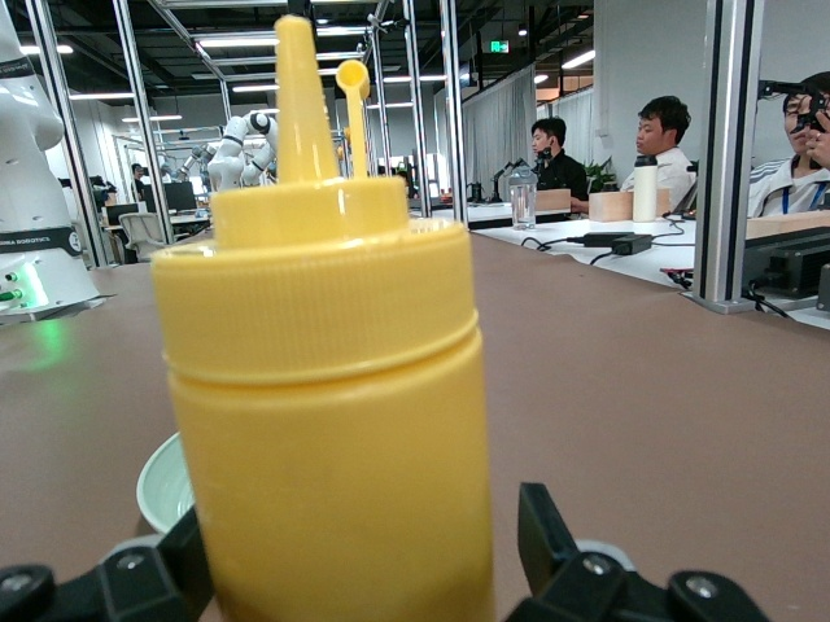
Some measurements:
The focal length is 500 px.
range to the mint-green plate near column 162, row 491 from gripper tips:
18 cm
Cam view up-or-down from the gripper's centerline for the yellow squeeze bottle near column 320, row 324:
up
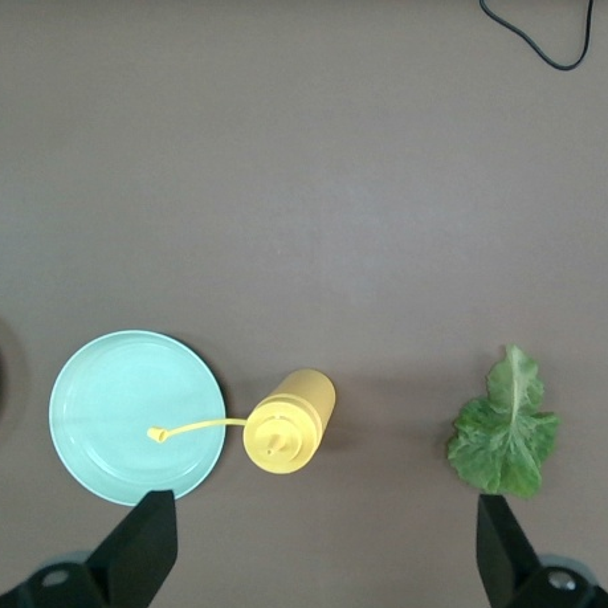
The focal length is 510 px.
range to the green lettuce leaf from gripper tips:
44 cm
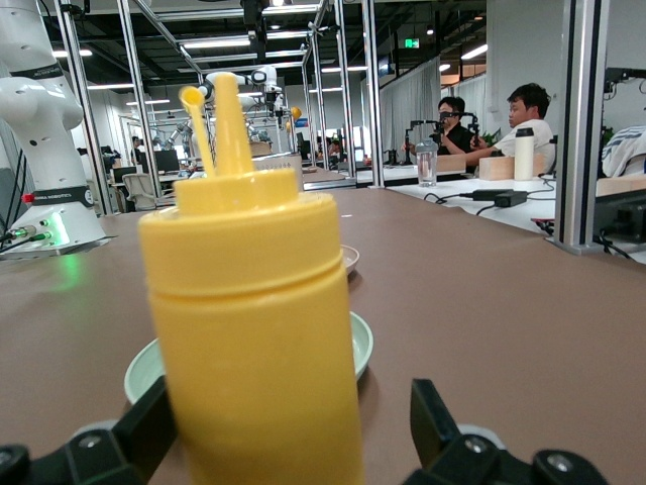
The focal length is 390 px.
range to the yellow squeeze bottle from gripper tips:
9 cm
